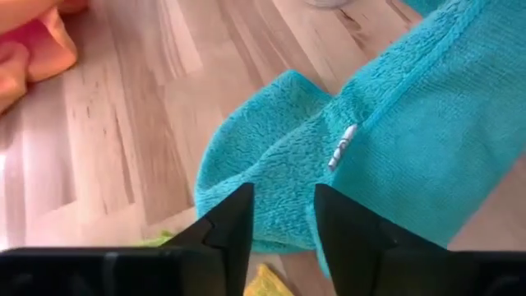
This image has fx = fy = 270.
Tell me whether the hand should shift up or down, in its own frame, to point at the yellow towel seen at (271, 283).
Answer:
It's down.
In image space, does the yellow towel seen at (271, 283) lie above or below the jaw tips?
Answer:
In the photo, the yellow towel seen at (271, 283) is below the jaw tips.
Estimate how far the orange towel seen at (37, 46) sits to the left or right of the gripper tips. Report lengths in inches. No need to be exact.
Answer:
Roughly 9 inches left.
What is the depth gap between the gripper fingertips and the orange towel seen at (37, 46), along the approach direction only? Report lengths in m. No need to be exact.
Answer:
Approximately 0.18 meters.
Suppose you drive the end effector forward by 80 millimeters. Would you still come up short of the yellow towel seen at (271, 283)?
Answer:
no
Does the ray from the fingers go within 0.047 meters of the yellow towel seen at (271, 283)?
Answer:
no
